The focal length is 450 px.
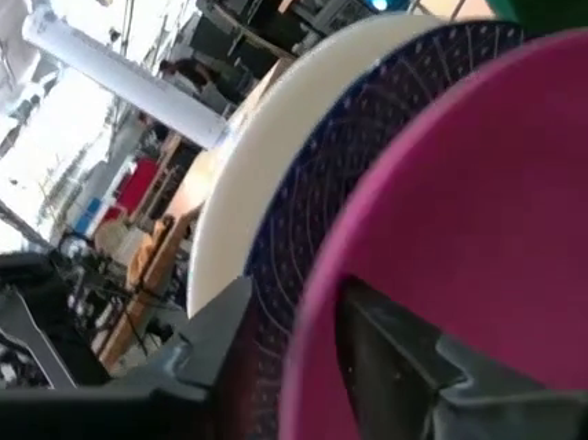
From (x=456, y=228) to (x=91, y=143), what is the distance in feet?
14.969

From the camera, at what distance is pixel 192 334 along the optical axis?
69mm

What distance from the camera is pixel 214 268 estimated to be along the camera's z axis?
0.521 ft

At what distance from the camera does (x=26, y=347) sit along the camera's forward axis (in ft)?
1.361

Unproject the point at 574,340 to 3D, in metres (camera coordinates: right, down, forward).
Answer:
(0.094, 0.040, 0.157)

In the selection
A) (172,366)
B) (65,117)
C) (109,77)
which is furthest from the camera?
(65,117)

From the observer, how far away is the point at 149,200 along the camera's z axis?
3.533m

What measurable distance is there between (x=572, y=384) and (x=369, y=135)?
0.347 feet

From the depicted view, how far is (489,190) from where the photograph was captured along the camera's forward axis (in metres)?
0.134

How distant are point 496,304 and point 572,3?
23.1 centimetres

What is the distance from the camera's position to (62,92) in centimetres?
409.8

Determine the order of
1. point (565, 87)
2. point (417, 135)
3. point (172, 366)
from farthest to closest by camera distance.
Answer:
point (565, 87), point (417, 135), point (172, 366)

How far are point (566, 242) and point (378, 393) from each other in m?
0.106

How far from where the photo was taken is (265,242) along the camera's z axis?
13.1 centimetres

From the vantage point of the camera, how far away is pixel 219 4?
3.406 m

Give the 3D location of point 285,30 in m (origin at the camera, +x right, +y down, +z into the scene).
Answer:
(-0.070, -1.451, 3.413)

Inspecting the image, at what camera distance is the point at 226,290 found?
0.290ft

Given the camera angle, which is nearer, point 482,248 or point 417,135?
point 417,135

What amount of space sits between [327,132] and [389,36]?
64 millimetres

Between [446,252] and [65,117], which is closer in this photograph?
[446,252]

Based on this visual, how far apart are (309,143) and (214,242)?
5.2 centimetres

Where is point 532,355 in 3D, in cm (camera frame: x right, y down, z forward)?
(7.7, 4.4, 15.1)

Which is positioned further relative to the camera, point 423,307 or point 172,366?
point 423,307
